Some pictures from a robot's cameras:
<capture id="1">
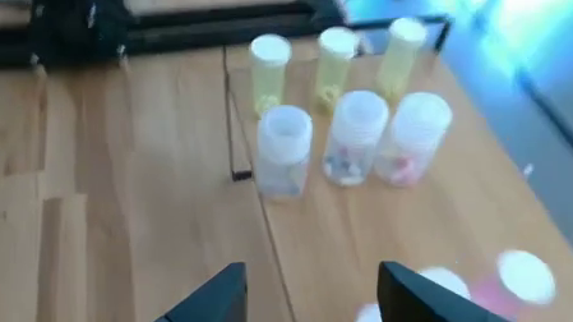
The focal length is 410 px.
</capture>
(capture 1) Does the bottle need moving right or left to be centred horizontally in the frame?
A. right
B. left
B
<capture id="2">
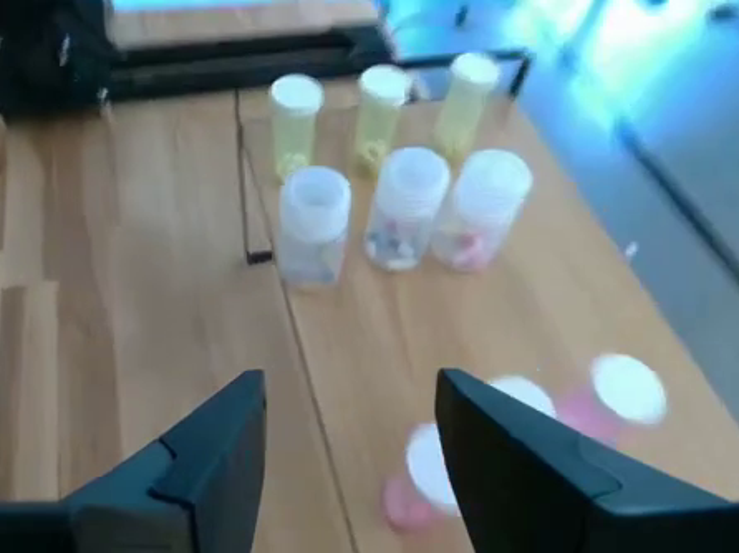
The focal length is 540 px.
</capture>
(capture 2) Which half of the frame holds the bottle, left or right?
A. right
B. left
A
